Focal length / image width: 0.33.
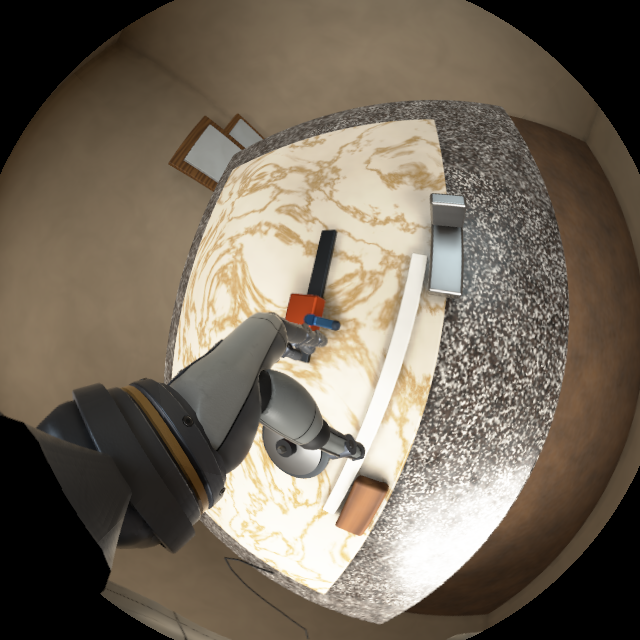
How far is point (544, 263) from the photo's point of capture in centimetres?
24.1

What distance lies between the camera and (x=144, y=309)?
5.031 feet

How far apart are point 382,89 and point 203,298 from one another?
245.0cm

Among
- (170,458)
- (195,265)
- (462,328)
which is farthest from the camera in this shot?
(195,265)

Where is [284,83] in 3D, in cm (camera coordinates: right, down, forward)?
(-36.9, -246.1, 117.9)

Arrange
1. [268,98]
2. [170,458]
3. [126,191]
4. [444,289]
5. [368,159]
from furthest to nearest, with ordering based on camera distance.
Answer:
1. [268,98]
2. [126,191]
3. [368,159]
4. [444,289]
5. [170,458]

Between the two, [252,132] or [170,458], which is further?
[252,132]

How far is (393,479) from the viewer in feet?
0.960

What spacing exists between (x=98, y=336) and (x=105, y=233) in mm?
898

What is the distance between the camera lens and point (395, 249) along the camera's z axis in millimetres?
363

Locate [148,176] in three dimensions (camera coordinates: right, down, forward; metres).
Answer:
(-1.632, -1.365, 1.206)

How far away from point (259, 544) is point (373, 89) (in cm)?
318.4

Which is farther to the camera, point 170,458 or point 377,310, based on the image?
point 377,310

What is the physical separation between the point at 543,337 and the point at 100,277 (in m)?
2.478

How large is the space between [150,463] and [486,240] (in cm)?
50.7

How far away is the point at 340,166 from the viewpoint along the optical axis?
45.7cm

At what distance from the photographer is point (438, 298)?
0.316m

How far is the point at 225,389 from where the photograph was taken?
7.2 cm

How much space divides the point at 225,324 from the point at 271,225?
0.992 ft

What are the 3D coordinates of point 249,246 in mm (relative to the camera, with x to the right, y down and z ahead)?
(-202, -210, 559)

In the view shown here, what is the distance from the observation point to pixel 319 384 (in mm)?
393

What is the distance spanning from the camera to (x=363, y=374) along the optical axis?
357mm
